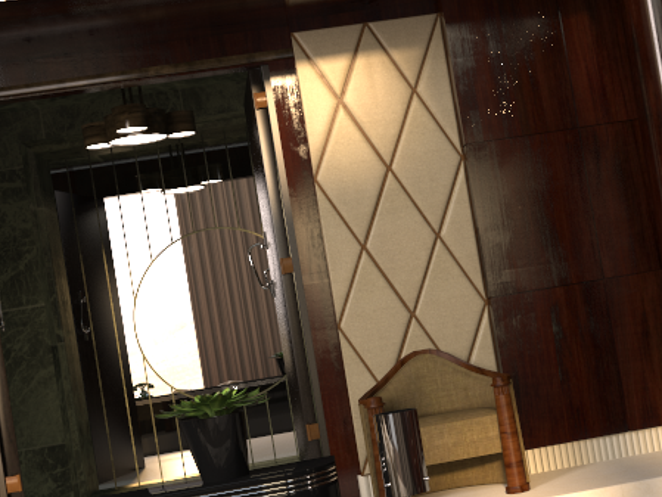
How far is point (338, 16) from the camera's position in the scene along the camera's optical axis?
17.3ft

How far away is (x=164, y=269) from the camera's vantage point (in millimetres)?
7074

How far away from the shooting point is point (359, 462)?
203 inches

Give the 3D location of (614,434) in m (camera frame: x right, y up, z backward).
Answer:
(1.11, -0.73, -5.04)

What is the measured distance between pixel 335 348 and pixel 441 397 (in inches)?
20.5

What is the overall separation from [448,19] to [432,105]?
34cm

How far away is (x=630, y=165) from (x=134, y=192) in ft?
9.77

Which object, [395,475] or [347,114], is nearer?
[395,475]

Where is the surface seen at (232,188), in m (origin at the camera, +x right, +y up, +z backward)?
(-0.52, 0.32, -7.11)

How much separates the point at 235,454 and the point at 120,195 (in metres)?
4.28

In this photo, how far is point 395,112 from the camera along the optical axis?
520 centimetres

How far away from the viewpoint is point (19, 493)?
207 inches

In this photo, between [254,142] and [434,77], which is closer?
[434,77]

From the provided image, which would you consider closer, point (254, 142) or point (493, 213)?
point (493, 213)

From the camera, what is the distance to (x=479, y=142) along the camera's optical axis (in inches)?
202

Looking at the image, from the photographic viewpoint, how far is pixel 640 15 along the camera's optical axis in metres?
4.82

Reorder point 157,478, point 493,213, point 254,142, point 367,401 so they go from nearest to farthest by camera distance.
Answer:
point 367,401
point 493,213
point 254,142
point 157,478

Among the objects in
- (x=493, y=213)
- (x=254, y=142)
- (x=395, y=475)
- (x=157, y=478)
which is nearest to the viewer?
(x=395, y=475)

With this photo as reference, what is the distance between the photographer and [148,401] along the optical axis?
703 cm

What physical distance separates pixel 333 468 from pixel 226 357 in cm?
409

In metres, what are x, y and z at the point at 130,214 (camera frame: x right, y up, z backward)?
(-1.05, 0.18, -7.09)

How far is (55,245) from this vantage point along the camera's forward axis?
704 centimetres

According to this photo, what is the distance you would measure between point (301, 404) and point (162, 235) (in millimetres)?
2061
